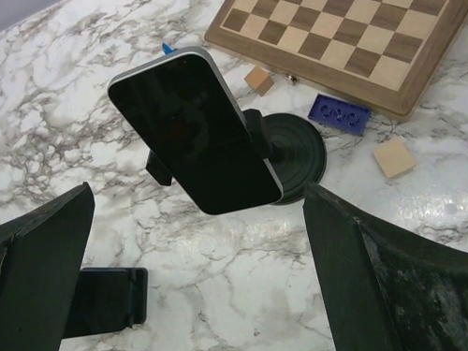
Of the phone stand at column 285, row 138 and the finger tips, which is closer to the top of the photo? the phone stand at column 285, row 138
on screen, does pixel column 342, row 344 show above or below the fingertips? below
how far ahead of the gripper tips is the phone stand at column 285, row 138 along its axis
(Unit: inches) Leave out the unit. 8.1
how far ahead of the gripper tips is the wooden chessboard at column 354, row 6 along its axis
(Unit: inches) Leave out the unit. 12.7
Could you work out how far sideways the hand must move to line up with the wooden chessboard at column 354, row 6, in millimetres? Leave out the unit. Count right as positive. 178
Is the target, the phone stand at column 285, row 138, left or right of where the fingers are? right
